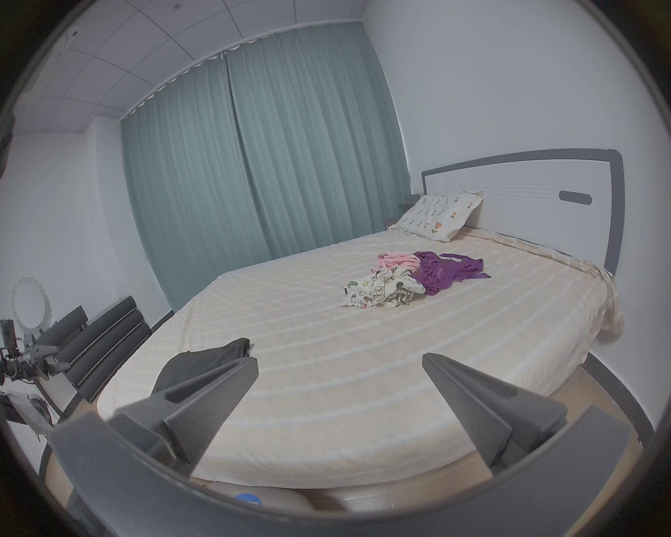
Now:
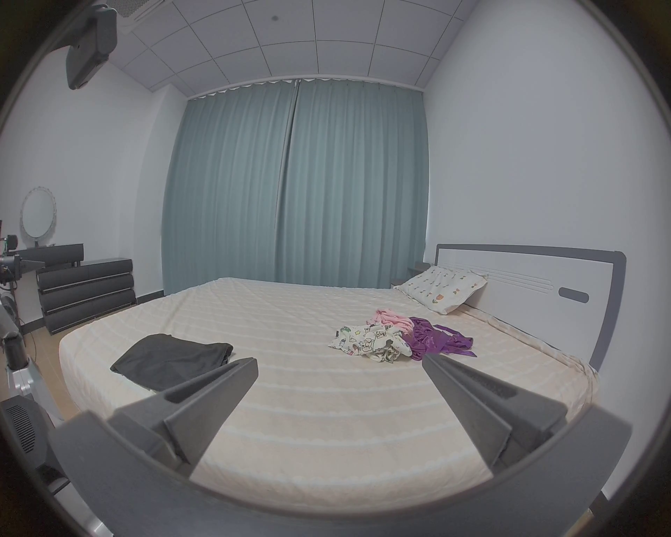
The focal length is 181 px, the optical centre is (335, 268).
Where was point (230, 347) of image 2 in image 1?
[246, 341]
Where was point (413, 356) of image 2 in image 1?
[427, 291]
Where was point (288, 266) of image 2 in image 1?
[280, 240]
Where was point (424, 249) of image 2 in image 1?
[409, 181]
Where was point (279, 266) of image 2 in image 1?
[271, 244]
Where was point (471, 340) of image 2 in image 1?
[481, 261]
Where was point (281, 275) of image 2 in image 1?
[276, 251]
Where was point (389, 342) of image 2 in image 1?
[399, 284]
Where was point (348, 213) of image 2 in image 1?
[321, 167]
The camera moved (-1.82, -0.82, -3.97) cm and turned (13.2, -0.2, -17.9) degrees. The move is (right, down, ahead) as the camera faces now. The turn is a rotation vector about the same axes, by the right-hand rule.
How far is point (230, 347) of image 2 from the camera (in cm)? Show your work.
Match in image 1: (246, 341)
Lens distortion: too large to triangulate
Depth by eye ≈ 49.5 cm
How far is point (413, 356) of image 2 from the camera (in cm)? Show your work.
Match in image 1: (427, 291)
Lens distortion: too large to triangulate
Depth by eye ≈ 56.1 cm
